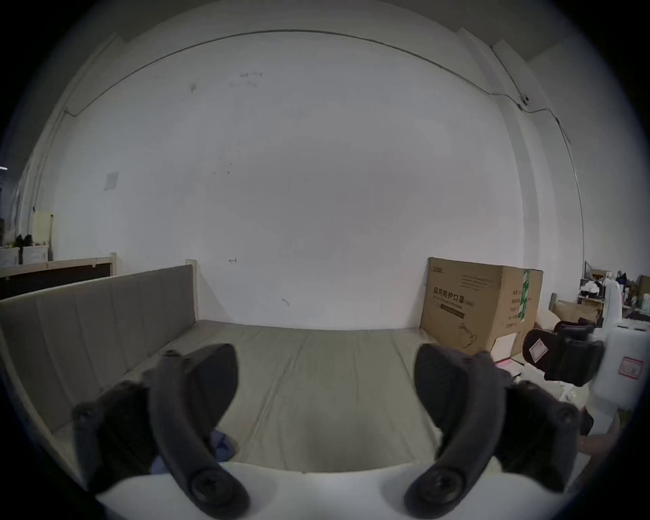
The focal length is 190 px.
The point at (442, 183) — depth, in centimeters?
Around 116.6 centimeters
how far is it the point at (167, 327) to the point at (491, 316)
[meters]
Around 1.517 meters
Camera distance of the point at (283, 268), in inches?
Around 43.4 inches
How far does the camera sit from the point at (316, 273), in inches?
Around 44.3 inches
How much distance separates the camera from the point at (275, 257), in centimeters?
Around 109.3 centimeters
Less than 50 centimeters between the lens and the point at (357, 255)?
Nope
